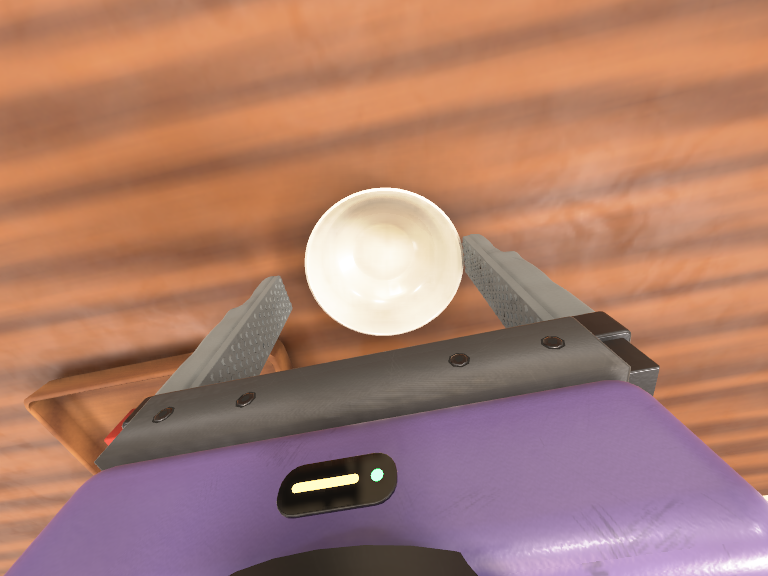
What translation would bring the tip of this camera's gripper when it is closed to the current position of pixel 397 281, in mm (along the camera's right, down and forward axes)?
(17, 4, 45)

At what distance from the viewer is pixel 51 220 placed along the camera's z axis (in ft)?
0.694

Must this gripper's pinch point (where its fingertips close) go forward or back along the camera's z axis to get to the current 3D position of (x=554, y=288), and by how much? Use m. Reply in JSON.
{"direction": "back", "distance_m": 0.080}

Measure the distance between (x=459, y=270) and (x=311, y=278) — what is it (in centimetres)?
9.4

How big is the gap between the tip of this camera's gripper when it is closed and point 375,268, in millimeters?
41

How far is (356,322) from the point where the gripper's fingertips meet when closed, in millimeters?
45

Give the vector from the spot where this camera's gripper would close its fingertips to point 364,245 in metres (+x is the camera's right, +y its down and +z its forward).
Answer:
(-0.008, -0.022, 0.033)

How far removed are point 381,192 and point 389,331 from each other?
9.4 centimetres

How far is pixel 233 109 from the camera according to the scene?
0.186 metres

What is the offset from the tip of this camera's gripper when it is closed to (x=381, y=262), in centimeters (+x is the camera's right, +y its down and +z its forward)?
(0.4, -1.0, 3.9)

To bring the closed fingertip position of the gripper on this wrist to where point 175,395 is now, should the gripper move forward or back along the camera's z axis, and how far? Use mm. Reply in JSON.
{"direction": "back", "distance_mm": 107}

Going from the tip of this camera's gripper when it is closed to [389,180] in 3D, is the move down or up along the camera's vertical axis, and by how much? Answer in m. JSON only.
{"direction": "up", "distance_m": 0.065}

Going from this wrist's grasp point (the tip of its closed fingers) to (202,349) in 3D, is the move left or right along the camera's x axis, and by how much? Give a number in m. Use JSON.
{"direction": "left", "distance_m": 0.066}

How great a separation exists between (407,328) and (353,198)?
3.73 inches

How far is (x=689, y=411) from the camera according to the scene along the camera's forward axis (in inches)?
12.30

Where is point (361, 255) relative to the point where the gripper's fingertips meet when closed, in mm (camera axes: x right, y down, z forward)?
(-10, -15, 36)

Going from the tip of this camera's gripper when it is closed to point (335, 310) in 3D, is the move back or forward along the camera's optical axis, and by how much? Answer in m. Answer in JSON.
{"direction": "forward", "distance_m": 0.022}

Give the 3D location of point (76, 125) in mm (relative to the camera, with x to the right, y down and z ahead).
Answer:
(-190, -101, 187)

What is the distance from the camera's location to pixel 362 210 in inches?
7.93

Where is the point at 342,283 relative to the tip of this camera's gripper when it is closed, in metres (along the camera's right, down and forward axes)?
(-0.024, 0.005, 0.037)
